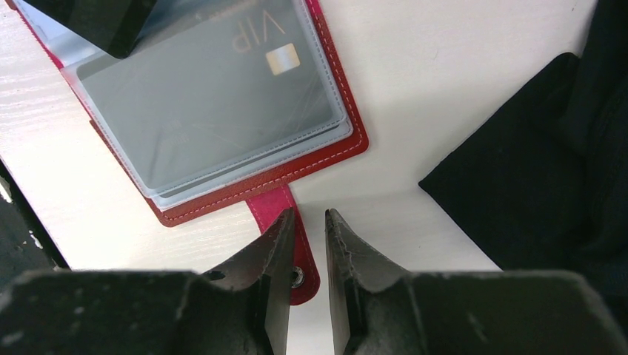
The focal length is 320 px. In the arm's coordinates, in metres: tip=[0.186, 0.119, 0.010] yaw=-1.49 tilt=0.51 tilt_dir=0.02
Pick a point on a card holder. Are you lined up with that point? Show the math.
Card holder: at (206, 181)
Spot straight below the gripper: (308, 210)
Error right in the image ≈ -0.044 m
Error up in the image ≈ 0.019 m
Image right, in the arm's axes = (cos(yaw), sin(yaw)) = (cos(-1.49), sin(-1.49)) = (0.081, -0.997)
Image up, in the arm's axes = (-sin(yaw), cos(yaw)) = (0.997, 0.081)
Move = error right · image right + error up · image up = -0.044 · (0.081, -0.997) + 0.019 · (0.997, 0.081) = (0.015, 0.045) m
Goal = tip + move = (0.186, 0.119) + (0.015, 0.045) = (0.201, 0.164) m
Length of the move = √(0.015² + 0.045²) = 0.047 m
Lined up (within 0.02 m)? 0.047 ≥ 0.02, so no
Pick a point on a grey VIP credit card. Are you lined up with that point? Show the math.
Grey VIP credit card: at (216, 95)
Spot straight below the gripper: (308, 210)
Error right in the image ≈ -0.036 m
Error up in the image ≈ 0.055 m
Image right, in the arm's axes = (cos(yaw), sin(yaw)) = (cos(-1.49), sin(-1.49)) = (0.081, -0.997)
Image up, in the arm's axes = (-sin(yaw), cos(yaw)) = (0.997, 0.081)
Move = error right · image right + error up · image up = -0.036 · (0.081, -0.997) + 0.055 · (0.997, 0.081) = (0.052, 0.040) m
Goal = tip + move = (0.186, 0.119) + (0.052, 0.040) = (0.238, 0.159) m
Length of the move = √(0.052² + 0.040²) = 0.066 m
Lined up (within 0.02 m)? 0.066 ≥ 0.02, so no
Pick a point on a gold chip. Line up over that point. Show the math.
Gold chip: at (282, 58)
Spot straight below the gripper: (308, 210)
Error right in the image ≈ -0.010 m
Error up in the image ≈ 0.068 m
Image right, in the arm's axes = (cos(yaw), sin(yaw)) = (cos(-1.49), sin(-1.49)) = (0.081, -0.997)
Image up, in the arm's axes = (-sin(yaw), cos(yaw)) = (0.997, 0.081)
Move = error right · image right + error up · image up = -0.010 · (0.081, -0.997) + 0.068 · (0.997, 0.081) = (0.067, 0.015) m
Goal = tip + move = (0.186, 0.119) + (0.067, 0.015) = (0.253, 0.134) m
Length of the move = √(0.067² + 0.015²) = 0.069 m
Lined up before the move (within 0.02 m)? 0.069 ≥ 0.02, so no
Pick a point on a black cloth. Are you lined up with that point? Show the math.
Black cloth: at (529, 186)
Spot straight below the gripper: (308, 210)
Error right in the image ≈ 0.099 m
Error up in the image ≈ 0.016 m
Image right, in the arm's axes = (cos(yaw), sin(yaw)) = (cos(-1.49), sin(-1.49)) = (0.081, -0.997)
Image up, in the arm's axes = (-sin(yaw), cos(yaw)) = (0.997, 0.081)
Move = error right · image right + error up · image up = 0.099 · (0.081, -0.997) + 0.016 · (0.997, 0.081) = (0.024, -0.097) m
Goal = tip + move = (0.186, 0.119) + (0.024, -0.097) = (0.210, 0.022) m
Length of the move = √(0.024² + (-0.097)²) = 0.100 m
Lined up (within 0.02 m)? 0.100 ≥ 0.02, so no
